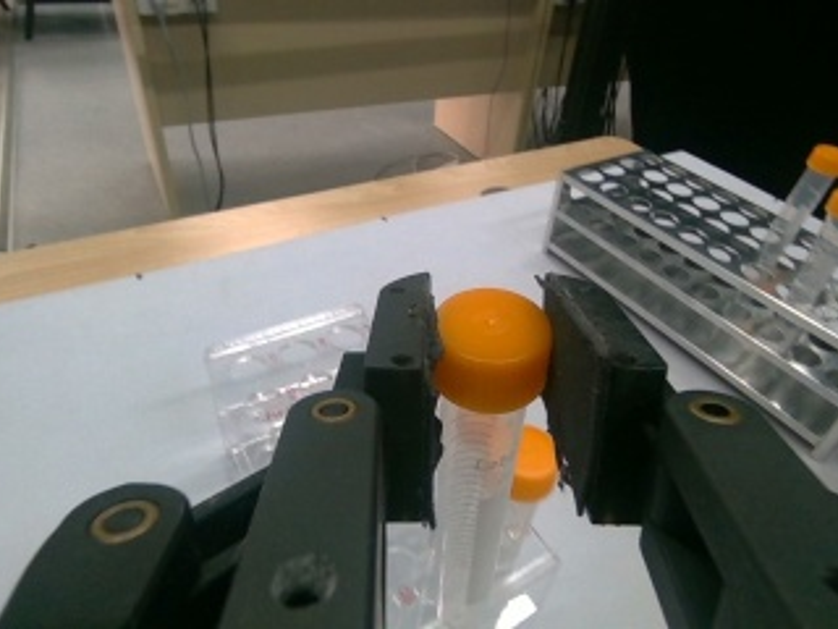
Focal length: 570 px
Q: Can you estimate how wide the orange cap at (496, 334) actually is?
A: 1.8 cm
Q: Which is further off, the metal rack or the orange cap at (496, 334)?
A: the metal rack
